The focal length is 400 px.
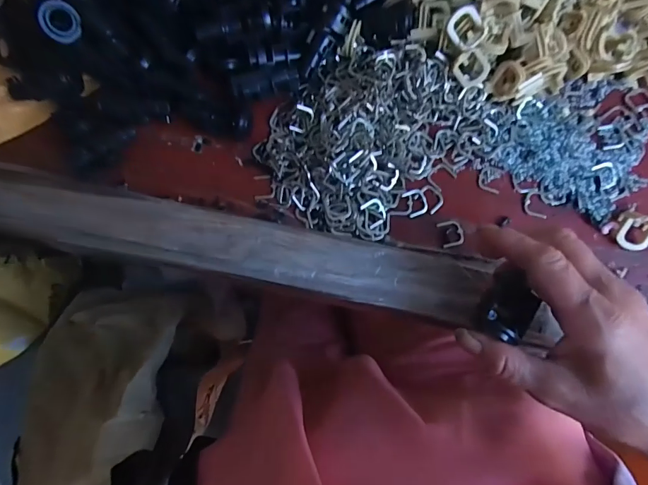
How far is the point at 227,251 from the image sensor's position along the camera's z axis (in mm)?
276

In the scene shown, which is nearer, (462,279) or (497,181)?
(462,279)

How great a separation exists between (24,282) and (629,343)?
1092mm

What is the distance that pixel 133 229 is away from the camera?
0.901ft

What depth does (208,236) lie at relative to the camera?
10.76 inches

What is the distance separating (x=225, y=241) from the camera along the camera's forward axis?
275mm

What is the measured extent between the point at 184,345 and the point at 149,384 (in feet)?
0.51

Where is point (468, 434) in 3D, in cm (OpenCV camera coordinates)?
(10.1, 13.5, 27.9)

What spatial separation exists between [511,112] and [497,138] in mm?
23

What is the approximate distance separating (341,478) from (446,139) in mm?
250

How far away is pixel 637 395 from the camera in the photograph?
0.609 ft

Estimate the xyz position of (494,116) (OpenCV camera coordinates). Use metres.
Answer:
(0.128, -0.094, 0.306)

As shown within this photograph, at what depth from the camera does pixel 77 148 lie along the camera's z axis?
0.957ft

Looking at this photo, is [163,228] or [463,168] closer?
[163,228]

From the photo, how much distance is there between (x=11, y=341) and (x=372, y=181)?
98.8cm

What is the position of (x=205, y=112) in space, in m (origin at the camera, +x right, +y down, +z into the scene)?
(-0.090, -0.099, 0.301)

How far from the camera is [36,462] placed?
46.6 centimetres

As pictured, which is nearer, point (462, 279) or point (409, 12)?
point (462, 279)

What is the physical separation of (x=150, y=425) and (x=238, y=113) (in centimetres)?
30.2

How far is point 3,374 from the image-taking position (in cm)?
103.8

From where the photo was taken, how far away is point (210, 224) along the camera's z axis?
27.6 centimetres
